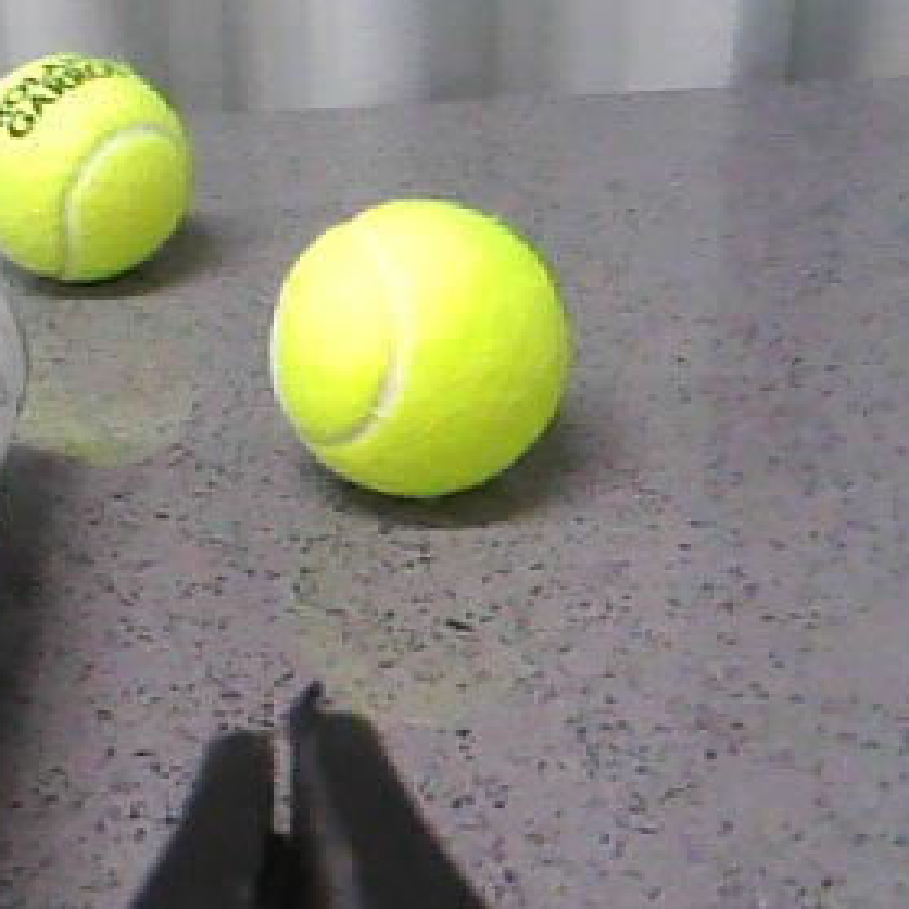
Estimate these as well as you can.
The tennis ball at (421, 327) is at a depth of 13.1 inches.
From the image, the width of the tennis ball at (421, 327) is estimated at 2.6 inches.
